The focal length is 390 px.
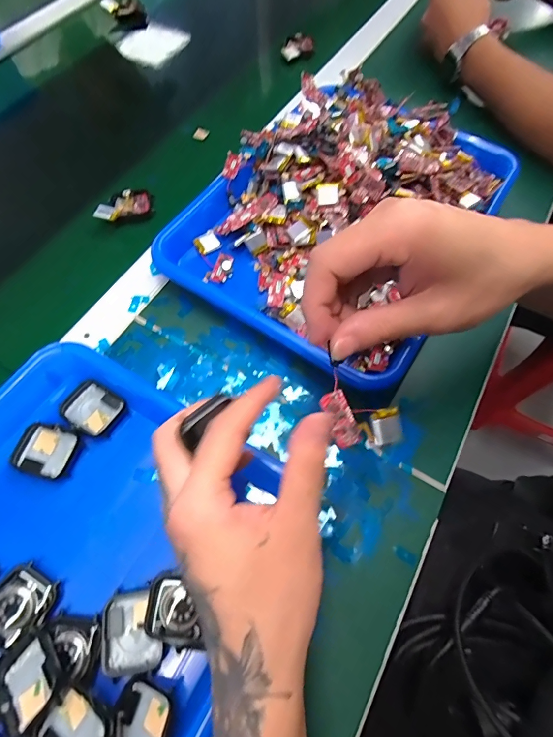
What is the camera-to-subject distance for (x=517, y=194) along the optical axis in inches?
19.12

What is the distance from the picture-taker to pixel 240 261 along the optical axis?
37.3 centimetres

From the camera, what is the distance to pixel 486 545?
35.3 cm

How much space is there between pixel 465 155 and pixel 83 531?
508 mm

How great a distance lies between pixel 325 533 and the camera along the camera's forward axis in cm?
28.4

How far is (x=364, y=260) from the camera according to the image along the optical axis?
18.7 cm

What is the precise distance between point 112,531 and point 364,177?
0.345 m

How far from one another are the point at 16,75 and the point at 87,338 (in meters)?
0.525

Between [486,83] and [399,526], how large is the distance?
21.16 inches

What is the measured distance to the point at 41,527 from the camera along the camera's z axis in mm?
277

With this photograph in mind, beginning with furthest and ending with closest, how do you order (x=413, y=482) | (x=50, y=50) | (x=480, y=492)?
(x=50, y=50), (x=480, y=492), (x=413, y=482)

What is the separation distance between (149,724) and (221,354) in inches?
9.87

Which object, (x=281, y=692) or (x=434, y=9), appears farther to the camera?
(x=434, y=9)

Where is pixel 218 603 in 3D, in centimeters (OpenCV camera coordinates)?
(-2.5, 10.1, 16.9)

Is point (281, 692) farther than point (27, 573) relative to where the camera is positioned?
No

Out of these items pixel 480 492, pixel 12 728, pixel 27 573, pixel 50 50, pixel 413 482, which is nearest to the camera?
pixel 12 728

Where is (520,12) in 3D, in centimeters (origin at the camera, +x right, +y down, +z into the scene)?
(36.7, -53.6, 59.2)

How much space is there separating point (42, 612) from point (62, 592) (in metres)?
0.015

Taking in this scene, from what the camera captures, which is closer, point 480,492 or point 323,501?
point 323,501

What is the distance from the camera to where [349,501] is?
29.6cm

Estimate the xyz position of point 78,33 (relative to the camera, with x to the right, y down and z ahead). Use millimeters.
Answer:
(-494, -836, 980)

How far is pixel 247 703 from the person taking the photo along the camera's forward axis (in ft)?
0.533

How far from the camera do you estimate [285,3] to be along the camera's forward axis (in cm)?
101.8
